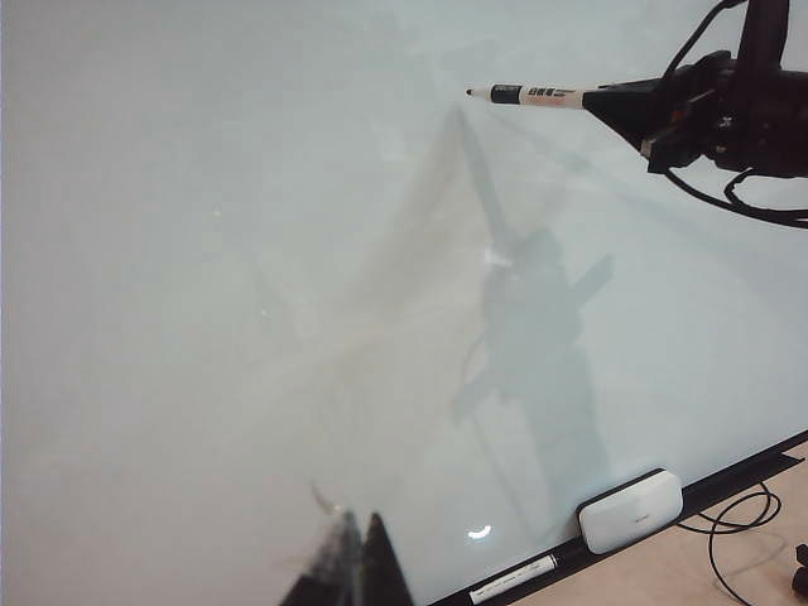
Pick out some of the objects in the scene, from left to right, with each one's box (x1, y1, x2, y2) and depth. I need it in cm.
- whiteboard: [3, 0, 808, 606], 50.9 cm
- black plastic part: [432, 431, 808, 606], 68.0 cm
- white whiteboard eraser: [578, 470, 683, 554], 67.1 cm
- black cable: [677, 482, 781, 606], 148.4 cm

